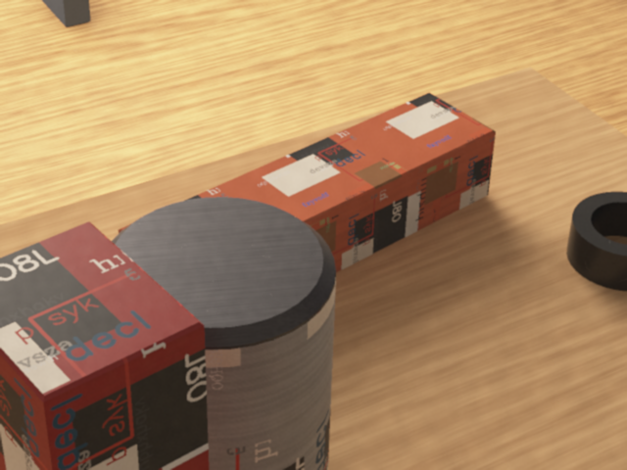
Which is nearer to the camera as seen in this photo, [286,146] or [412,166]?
[412,166]

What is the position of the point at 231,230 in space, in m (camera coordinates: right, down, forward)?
(-0.026, -0.001, 0.435)

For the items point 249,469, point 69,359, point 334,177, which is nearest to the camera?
point 69,359

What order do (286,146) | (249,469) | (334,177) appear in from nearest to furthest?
(249,469)
(334,177)
(286,146)

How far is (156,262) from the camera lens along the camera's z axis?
42.1cm

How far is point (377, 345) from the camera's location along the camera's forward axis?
559 mm

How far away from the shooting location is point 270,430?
1.388 feet

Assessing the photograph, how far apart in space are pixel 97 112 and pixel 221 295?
1.841 m

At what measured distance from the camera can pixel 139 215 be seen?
0.627 meters

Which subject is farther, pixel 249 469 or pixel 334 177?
pixel 334 177

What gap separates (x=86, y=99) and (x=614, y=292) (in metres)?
1.742

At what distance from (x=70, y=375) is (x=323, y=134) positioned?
0.428 metres

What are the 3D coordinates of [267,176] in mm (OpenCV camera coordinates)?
(-20, -25, 589)

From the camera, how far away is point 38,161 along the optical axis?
6.865 ft

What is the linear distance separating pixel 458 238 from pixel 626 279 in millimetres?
78

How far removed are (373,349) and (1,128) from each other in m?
1.701

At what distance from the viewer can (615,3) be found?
255.6 centimetres

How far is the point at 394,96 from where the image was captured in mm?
2269

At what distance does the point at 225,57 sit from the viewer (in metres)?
2.361

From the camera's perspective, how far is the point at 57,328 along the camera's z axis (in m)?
0.279

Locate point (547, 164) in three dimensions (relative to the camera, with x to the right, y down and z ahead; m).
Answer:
(0.114, -0.035, 0.669)

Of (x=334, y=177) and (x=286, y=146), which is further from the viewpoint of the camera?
(x=286, y=146)
